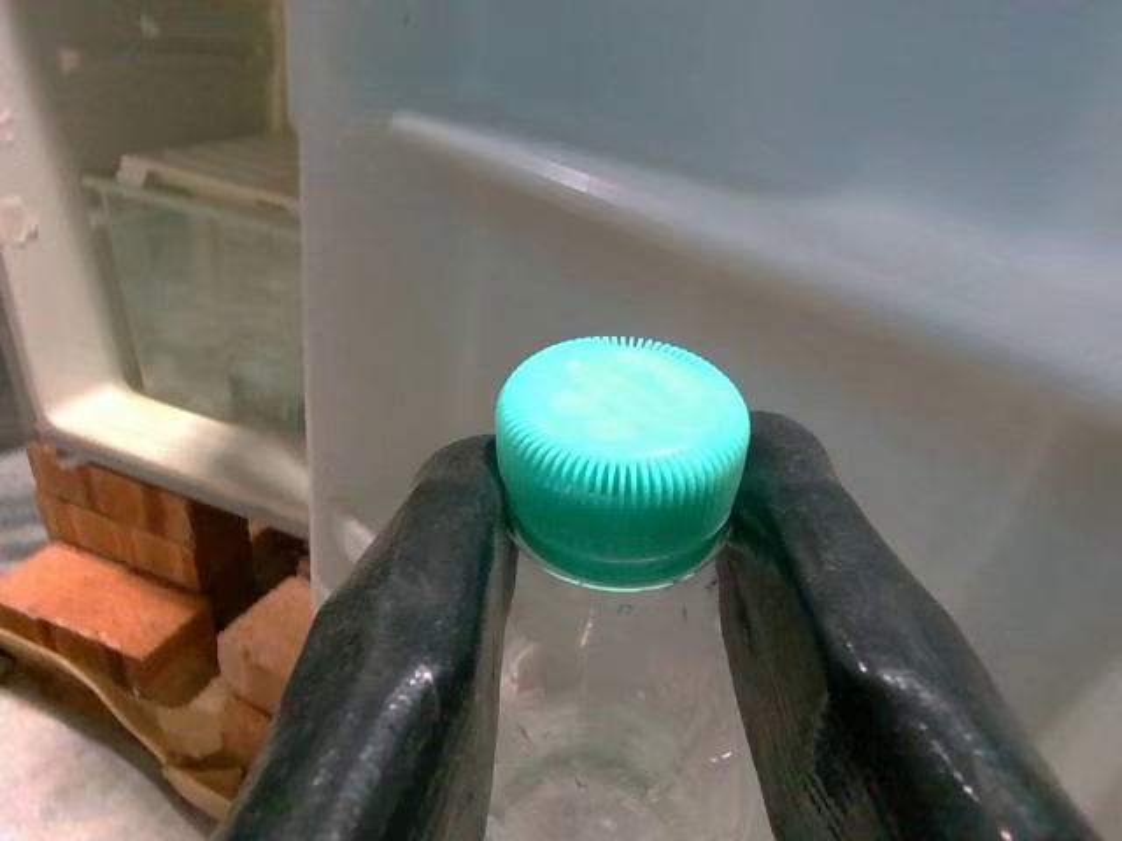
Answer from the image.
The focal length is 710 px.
- Looking at the green cap, how wide is it, in centimetres?
= 3
- In this picture, how far from the camera is the green cap, in centimetres?
= 8
